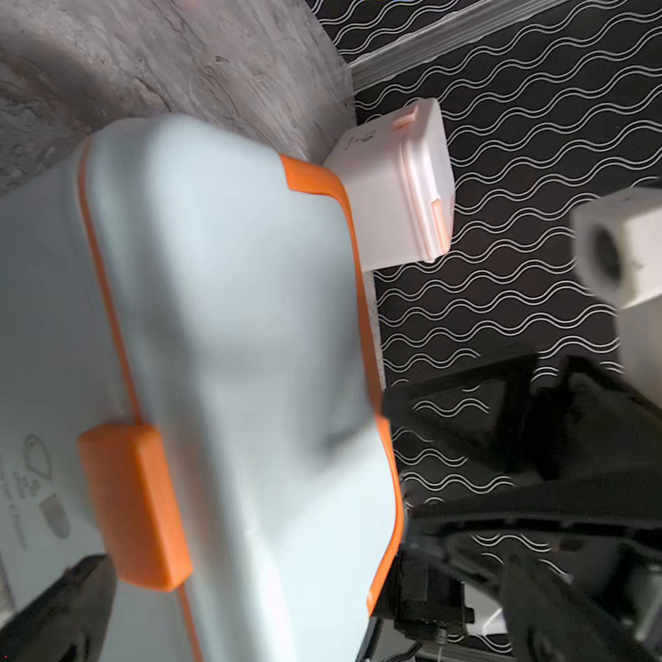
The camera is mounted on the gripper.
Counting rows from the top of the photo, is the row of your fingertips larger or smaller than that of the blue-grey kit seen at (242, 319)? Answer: Larger.
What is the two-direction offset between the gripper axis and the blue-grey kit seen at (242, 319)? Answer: 23 mm to the left and 34 mm up.
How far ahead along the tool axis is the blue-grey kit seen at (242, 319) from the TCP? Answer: 66 mm.
